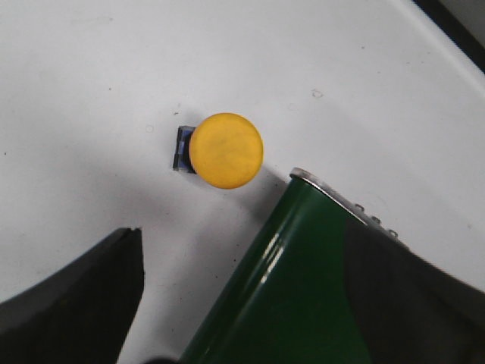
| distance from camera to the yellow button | 7 inches |
